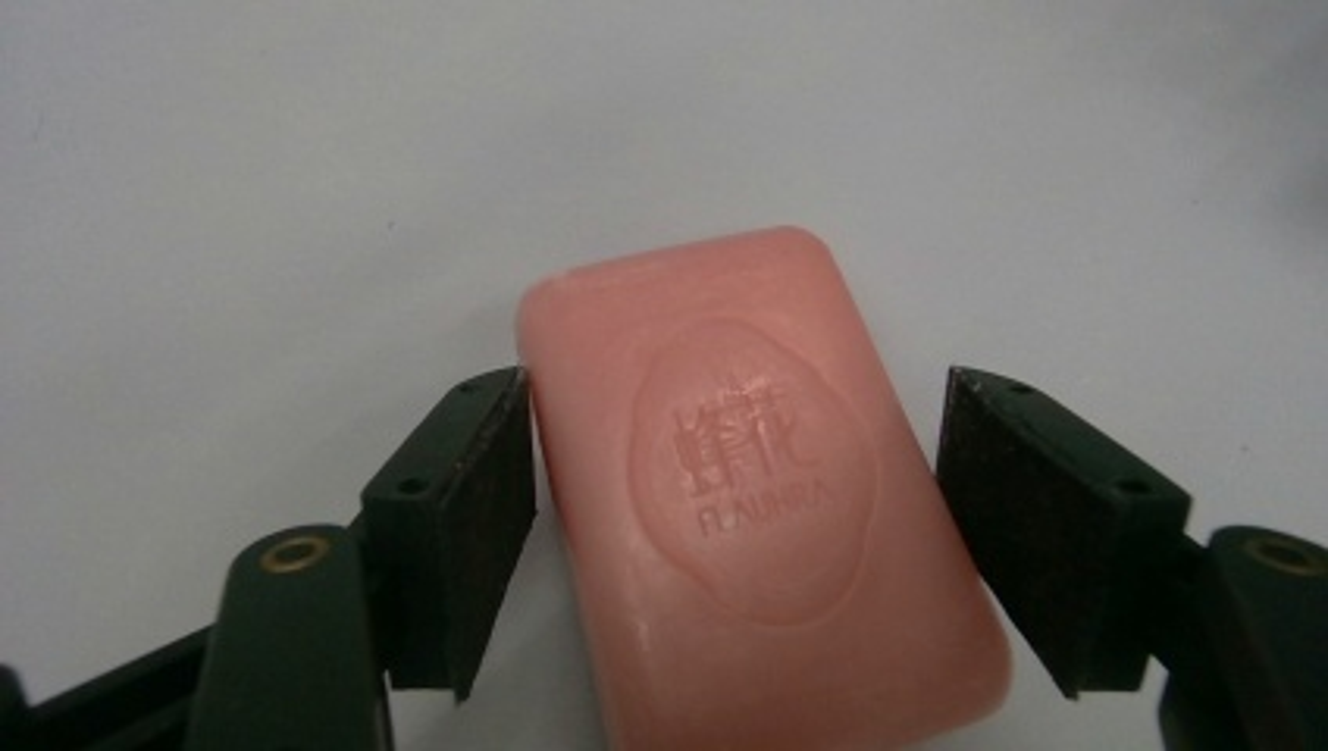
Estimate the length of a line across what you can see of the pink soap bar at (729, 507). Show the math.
Real size: about 4.8 cm
Opposite edges: (571, 544), (925, 463)
Apparent size = sqrt((925 - 571)^2 + (544 - 463)^2) = 363 px
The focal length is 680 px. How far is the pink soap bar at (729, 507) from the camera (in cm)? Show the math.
Distance = focal length * real size / apparent size = 680 * 4.8 / 363 = 9.0 cm
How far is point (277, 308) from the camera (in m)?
0.130
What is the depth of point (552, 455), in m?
0.092
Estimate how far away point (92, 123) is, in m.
0.146
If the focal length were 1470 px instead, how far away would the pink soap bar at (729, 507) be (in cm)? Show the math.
Distance = focal length * real size / apparent size = 1470 * 4.8 / 363 = 19.4 cm
